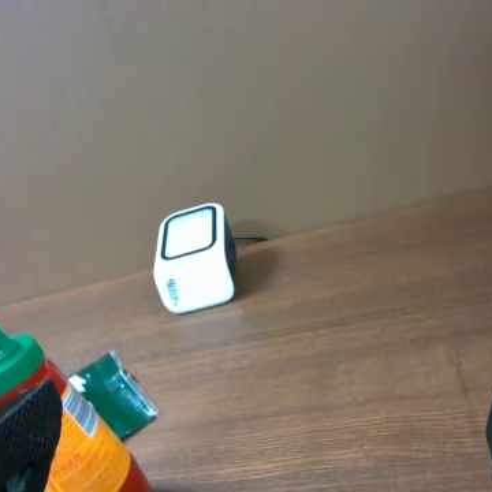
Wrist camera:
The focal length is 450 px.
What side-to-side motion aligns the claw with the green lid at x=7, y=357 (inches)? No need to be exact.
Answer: Left: 5 in
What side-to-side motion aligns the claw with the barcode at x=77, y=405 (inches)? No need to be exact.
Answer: Left: 4 in
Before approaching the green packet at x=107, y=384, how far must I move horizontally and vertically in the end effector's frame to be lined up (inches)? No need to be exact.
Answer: Left: 7 in, down: 9 in
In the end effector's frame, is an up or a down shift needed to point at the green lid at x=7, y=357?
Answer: Down
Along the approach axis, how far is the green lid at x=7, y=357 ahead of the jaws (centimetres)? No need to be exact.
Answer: About 10 cm
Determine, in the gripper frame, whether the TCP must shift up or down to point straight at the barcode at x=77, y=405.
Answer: Down
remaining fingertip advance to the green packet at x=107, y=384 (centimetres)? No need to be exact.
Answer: About 27 cm
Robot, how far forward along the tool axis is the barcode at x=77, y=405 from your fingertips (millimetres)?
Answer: About 110 mm
